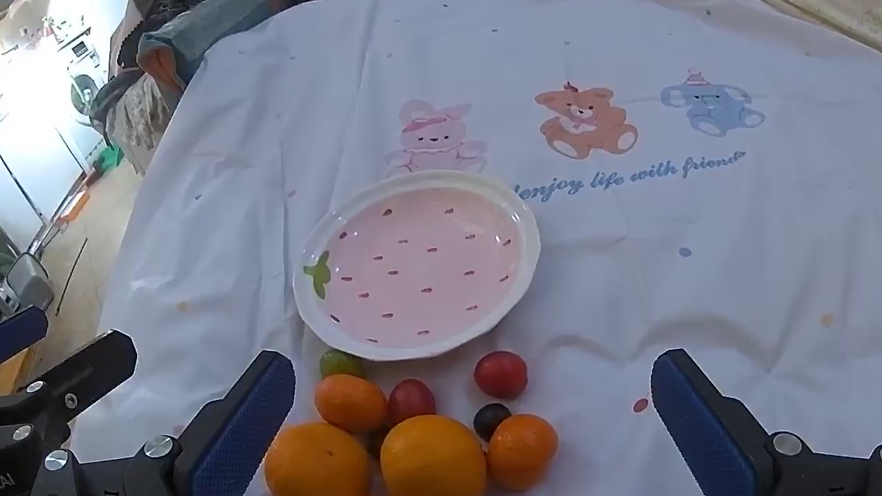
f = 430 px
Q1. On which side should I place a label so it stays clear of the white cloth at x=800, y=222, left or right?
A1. Left

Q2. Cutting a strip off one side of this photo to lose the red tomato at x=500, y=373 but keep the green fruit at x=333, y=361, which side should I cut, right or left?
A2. Right

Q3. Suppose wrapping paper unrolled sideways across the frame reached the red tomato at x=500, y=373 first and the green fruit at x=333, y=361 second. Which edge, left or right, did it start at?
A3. Right

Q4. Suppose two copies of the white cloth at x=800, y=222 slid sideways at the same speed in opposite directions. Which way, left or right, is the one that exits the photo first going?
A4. Right

